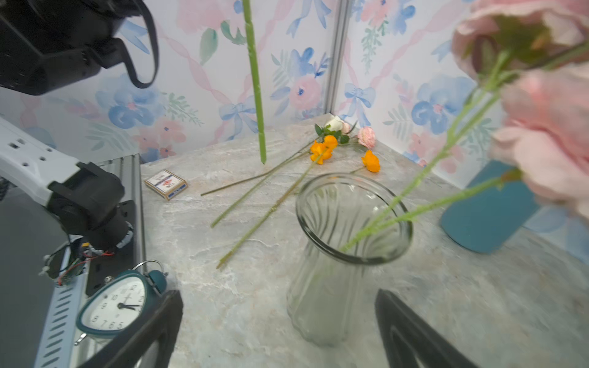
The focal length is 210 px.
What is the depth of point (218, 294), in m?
0.338
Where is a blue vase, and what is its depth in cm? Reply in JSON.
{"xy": [481, 220], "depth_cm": 36.0}
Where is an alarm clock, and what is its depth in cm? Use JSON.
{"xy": [119, 302], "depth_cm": 29.0}
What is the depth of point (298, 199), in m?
0.190
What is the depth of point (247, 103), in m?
0.714
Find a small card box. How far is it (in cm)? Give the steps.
Position in the image: (164, 182)
Endpoints: (158, 193), (173, 174)
Span in pixels = sqrt((173 - 158)^2 + (193 - 174)^2) = 24 px
True span: about 5.9 cm
Depth = focal length * true span / span in pixels = 210 * 5.9 / 24 = 51.6 cm
